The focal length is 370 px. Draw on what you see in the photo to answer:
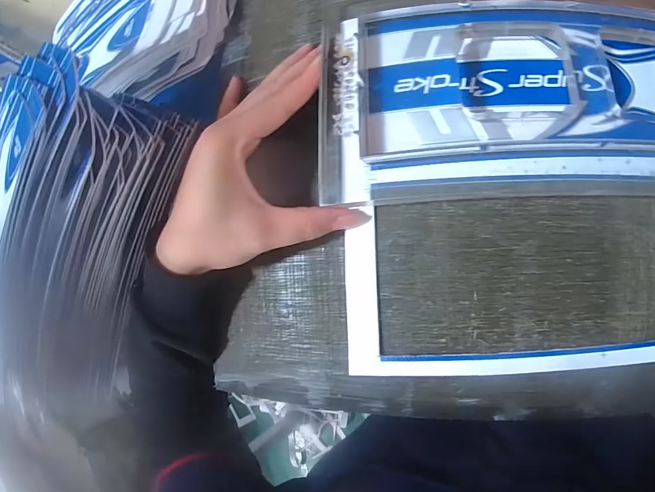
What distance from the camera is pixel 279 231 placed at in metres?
0.21

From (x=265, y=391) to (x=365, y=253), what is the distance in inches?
4.88

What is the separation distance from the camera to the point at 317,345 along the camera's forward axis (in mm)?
235

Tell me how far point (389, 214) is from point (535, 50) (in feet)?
0.47

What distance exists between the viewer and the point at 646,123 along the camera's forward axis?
14.9cm

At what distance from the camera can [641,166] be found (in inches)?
5.53

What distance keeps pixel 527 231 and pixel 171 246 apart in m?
0.21

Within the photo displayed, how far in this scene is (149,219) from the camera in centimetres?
26.1

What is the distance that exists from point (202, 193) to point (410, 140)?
123mm

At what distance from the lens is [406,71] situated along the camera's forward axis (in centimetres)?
21.0

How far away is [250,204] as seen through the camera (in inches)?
8.22

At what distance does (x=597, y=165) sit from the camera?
0.15m

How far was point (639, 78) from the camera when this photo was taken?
0.15m

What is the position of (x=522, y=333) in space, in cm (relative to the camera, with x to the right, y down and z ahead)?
(11.0, 5.0, 18.7)

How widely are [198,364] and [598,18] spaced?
1.191 feet

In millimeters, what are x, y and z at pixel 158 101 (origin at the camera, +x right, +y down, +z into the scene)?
(-171, -140, 320)

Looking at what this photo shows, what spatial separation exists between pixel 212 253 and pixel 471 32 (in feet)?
0.69

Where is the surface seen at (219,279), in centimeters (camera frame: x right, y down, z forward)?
(-7.1, 2.1, 23.7)
